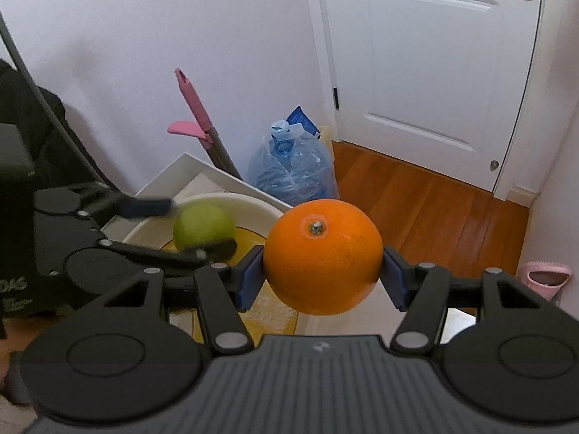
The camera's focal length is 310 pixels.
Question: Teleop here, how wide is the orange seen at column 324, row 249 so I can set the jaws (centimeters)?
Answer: 4.9cm

